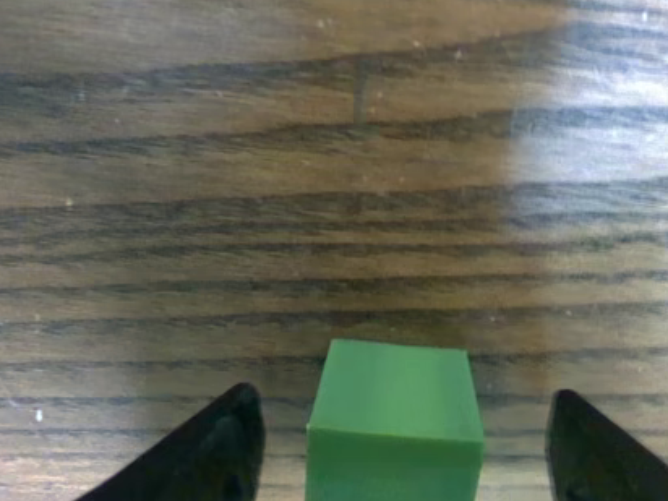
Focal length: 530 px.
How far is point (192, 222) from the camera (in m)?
0.092
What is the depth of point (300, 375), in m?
0.102
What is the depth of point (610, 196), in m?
0.091
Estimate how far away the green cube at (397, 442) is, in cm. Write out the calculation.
Physical size ≈ 2.5 cm
Endpoints: (308, 439), (481, 446)
Apparent size = √((481 - 308)² + (446 - 439)²) = 173 px
Distance = focal length · physical size / apparent size = 530 · 2.5 / 173 = 7.7 cm
